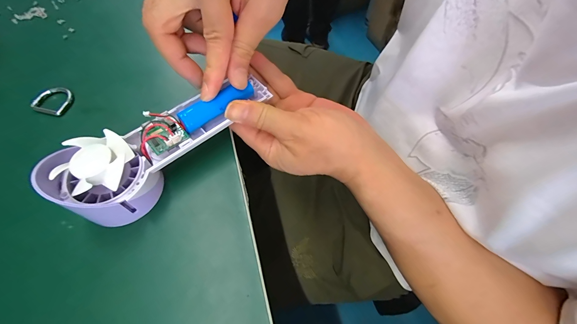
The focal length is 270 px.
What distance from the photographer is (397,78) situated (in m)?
0.28

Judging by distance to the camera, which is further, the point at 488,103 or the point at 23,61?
the point at 23,61

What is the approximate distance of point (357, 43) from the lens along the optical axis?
1.58m

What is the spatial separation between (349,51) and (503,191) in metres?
1.57

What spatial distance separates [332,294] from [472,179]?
21.4 cm

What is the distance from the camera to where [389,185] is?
0.23 meters

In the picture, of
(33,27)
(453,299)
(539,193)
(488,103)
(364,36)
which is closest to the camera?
(539,193)

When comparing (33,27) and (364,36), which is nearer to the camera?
(33,27)

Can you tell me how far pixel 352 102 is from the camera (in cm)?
43.2

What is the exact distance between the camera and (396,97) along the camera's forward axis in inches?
11.43

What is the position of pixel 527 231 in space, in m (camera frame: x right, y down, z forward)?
(0.156, 0.045, 0.181)

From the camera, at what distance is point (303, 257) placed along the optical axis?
0.33m

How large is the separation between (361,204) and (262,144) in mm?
102

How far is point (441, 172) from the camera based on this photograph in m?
0.27

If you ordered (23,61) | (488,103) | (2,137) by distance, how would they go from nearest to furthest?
(488,103), (2,137), (23,61)

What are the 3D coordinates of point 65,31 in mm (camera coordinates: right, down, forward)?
(-264, -154, 320)

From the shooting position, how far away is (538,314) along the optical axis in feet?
0.67

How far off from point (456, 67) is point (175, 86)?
0.28m

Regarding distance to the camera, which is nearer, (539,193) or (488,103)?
(539,193)

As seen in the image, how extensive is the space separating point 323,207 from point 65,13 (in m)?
0.41

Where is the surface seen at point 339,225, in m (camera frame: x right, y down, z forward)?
(0.063, 0.079, 0.340)

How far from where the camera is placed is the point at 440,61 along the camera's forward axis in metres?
0.25

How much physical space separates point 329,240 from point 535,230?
0.20 m
